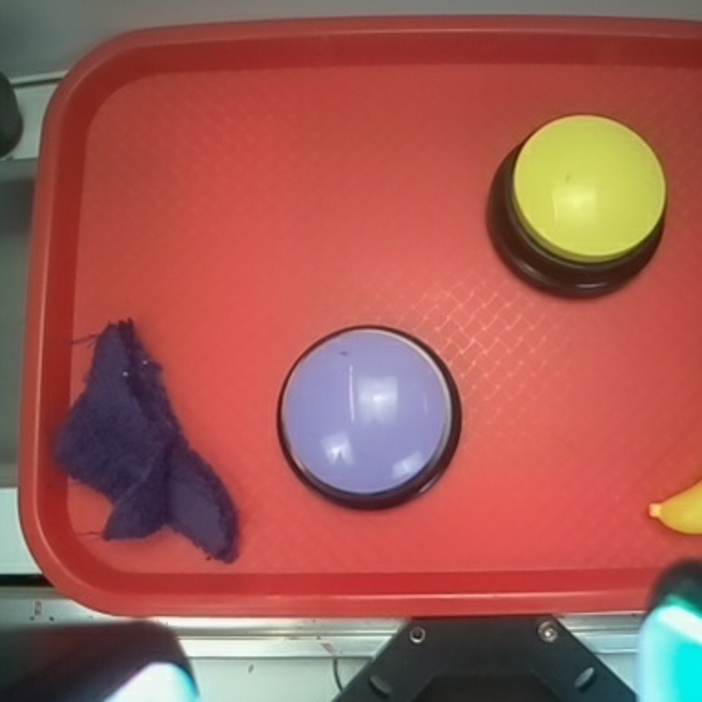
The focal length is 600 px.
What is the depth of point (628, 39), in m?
0.303
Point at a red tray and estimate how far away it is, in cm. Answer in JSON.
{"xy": [241, 159], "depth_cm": 30.6}
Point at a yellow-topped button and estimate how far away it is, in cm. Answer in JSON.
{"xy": [586, 190], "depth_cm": 26.8}
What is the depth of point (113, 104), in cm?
30.7
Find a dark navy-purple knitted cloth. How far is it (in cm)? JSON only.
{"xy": [139, 451], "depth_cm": 27.5}
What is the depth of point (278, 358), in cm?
29.7
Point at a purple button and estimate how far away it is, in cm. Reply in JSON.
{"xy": [367, 409], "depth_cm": 26.1}
